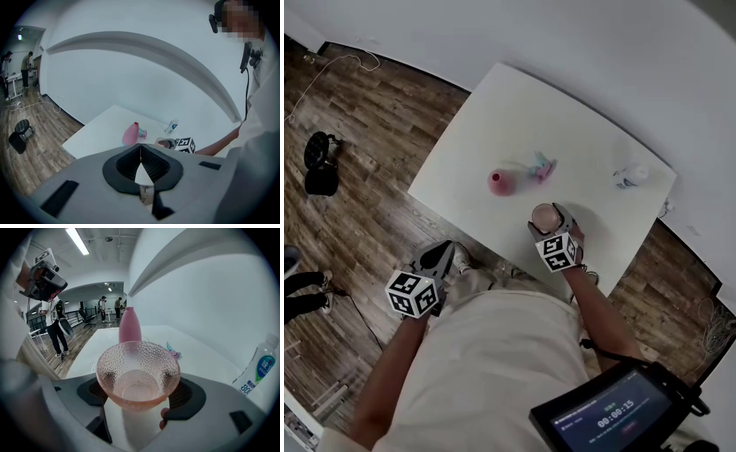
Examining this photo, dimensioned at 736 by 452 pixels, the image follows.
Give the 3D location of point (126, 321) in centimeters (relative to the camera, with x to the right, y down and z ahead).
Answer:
(-3.9, -5.6, 19.4)

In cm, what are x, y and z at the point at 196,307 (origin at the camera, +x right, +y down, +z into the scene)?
(37.9, -21.3, 33.7)

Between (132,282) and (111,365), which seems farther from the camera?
(132,282)

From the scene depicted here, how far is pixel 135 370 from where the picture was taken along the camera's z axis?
0.10m

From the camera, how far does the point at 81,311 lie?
2.47 metres

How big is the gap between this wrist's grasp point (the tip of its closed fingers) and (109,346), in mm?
203

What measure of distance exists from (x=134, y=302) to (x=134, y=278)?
3.360 ft

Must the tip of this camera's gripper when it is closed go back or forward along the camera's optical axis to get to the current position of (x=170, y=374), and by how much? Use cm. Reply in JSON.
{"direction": "back", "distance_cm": 4.3}

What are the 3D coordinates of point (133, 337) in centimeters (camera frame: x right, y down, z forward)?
(-2.0, -0.7, 20.7)

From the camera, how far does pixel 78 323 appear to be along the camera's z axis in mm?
3438

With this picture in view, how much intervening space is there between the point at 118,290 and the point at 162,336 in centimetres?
574.0

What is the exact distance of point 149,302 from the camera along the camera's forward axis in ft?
3.53

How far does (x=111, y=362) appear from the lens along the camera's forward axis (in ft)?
0.25

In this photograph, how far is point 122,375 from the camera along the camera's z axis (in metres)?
0.09

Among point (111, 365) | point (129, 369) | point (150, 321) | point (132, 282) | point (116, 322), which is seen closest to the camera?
point (111, 365)

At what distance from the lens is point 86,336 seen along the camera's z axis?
6.872ft

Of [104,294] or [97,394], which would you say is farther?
[104,294]

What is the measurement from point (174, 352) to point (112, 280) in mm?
3607

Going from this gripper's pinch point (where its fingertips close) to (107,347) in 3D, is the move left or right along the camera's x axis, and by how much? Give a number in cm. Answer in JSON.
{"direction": "left", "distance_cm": 12.4}

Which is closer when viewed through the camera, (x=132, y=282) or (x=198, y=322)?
(x=198, y=322)

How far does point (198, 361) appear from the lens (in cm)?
18.7

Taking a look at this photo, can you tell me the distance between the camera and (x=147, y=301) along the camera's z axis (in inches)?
45.28

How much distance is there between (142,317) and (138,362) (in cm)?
155.8

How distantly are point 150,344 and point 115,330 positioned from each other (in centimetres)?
40.9

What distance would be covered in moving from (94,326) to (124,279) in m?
2.81

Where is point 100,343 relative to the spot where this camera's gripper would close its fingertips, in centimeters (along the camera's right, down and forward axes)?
(-17.4, -3.5, 17.5)

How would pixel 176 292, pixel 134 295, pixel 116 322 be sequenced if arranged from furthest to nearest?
pixel 116 322 > pixel 134 295 > pixel 176 292
